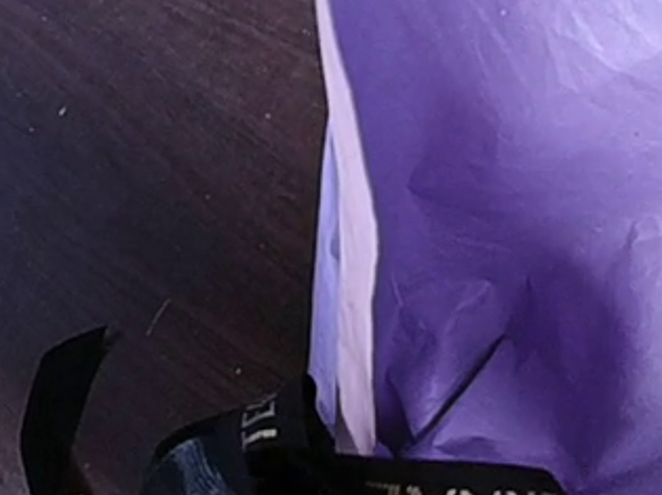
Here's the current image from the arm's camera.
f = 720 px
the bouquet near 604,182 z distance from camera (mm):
150
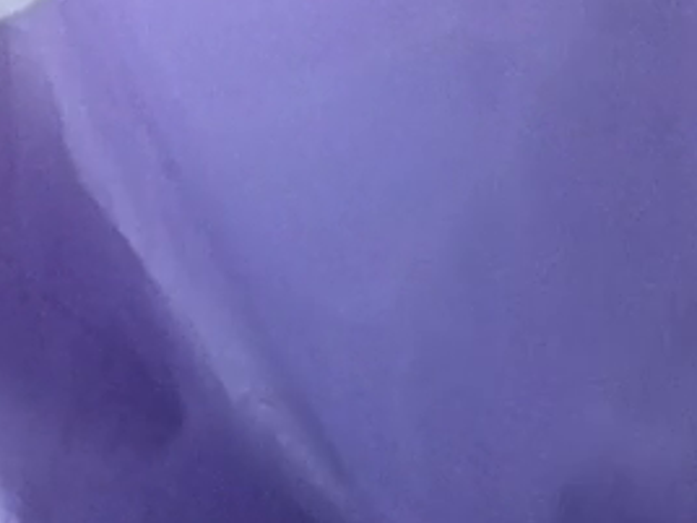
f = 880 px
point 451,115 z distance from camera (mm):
99
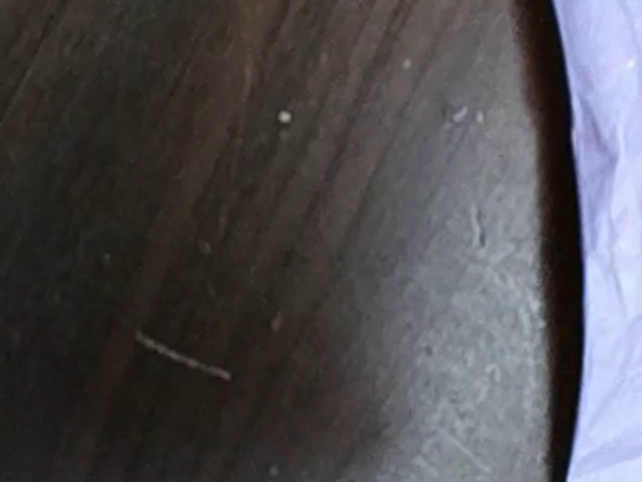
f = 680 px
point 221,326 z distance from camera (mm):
116
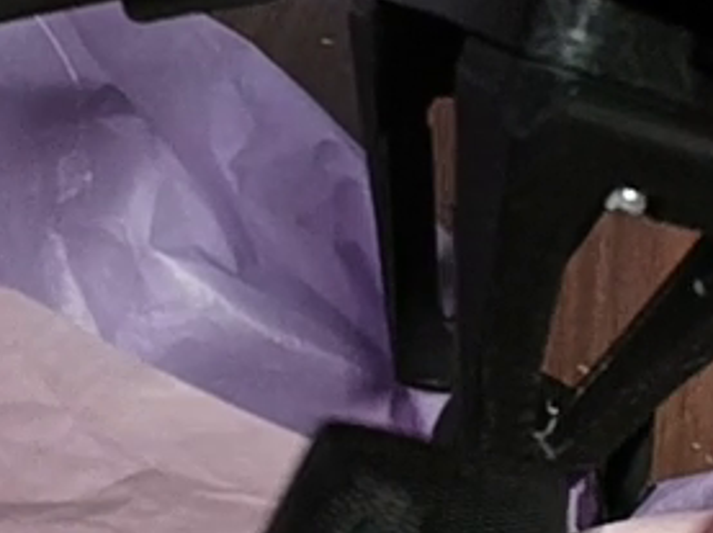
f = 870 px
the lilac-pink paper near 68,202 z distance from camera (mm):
179
